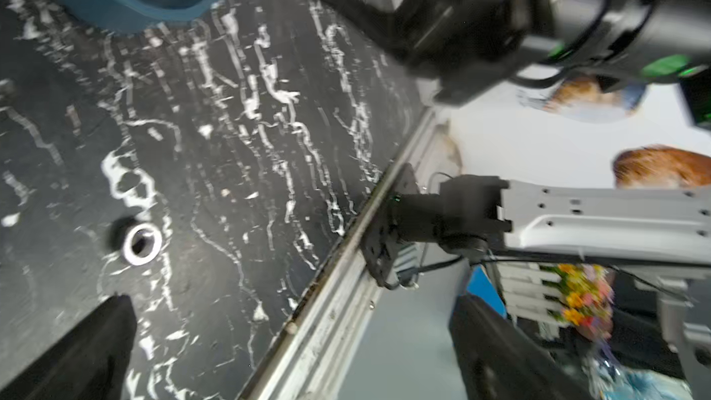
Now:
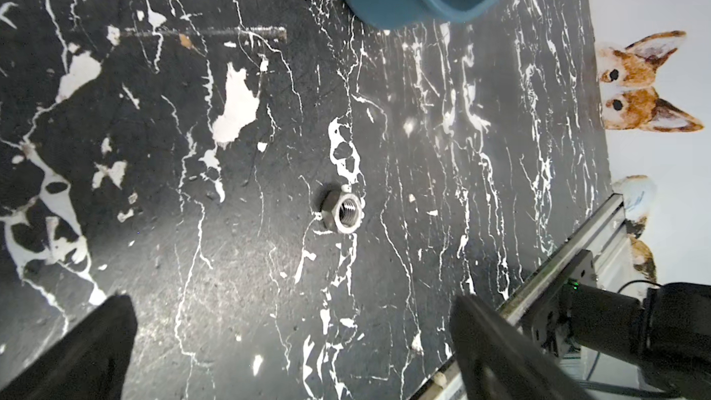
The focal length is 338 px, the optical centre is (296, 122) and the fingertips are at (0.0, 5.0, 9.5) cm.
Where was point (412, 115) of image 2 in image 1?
[207, 116]
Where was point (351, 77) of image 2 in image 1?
[120, 103]
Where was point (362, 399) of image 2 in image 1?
[209, 390]
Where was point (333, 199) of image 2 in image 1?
[123, 236]
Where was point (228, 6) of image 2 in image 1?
out of view
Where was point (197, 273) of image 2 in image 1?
out of view
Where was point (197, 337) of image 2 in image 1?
out of view
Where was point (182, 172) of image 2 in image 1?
out of view
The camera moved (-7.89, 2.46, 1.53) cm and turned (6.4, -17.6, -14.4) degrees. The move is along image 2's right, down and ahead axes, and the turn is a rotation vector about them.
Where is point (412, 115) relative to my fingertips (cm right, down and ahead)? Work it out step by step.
In image 1: (207, 116)
Lens distortion: small
Corrected for the turn = (207, 116) rotated by (-6.4, 17.6, 14.4) degrees = (311, 145)
Disparity in x = 311 − 412 = -101 px
Pixels from centre = 311 − 296 = 15 px
Depth = (focal length × move right − pixels from centre × move ahead) ÷ disparity = (338 × (-7.89) − 15 × 1.53) ÷ (-101) = (-2666.82 − 22.95) ÷ (-101) = -2689.77 ÷ (-101) = 26.6 cm
Right of the camera = (x − centre x) × depth ÷ focal length = (412 − 296) × 26.6 ÷ 338 = 9.1 cm
Down from the camera = (y − centre y) × depth ÷ focal length = (115 − 122) × 26.6 ÷ 338 = -0.6 cm
Offset = (right, down, depth) − fingertips = (9.1, -0.6, 26.6) − (0.0, 5.0, 9.5) = (9.1, -5.6, 17.1) cm
If I closed now, would that point be between the fingertips? no
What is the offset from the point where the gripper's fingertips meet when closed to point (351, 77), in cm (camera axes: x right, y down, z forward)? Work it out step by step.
In image 1: (120, 103)
Lens distortion: small
Corrected for the turn = (120, 103) rotated by (-6.4, 17.6, 14.4) degrees = (241, 114)
Disparity in x = 241 − 351 = -110 px
Pixels from centre = 241 − 296 = -55 px
Depth = (focal length × move right − pixels from centre × move ahead) ÷ disparity = (338 × (-7.89) − (-55) × 1.53) ÷ (-110) = (-2666.82 − (-84.15)) ÷ (-110) = -2582.67 ÷ (-110) = 23.5 cm
Right of the camera = (x − centre x) × depth ÷ focal length = (351 − 296) × 23.5 ÷ 338 = 3.8 cm
Down from the camera = (y − centre y) × depth ÷ focal length = (77 − 122) × 23.5 ÷ 338 = -3.1 cm
Offset = (right, down, depth) − fingertips = (3.8, -3.1, 23.5) − (0.0, 5.0, 9.5) = (3.8, -8.1, 14.0) cm
If I closed now, would that point be between the fingertips? no
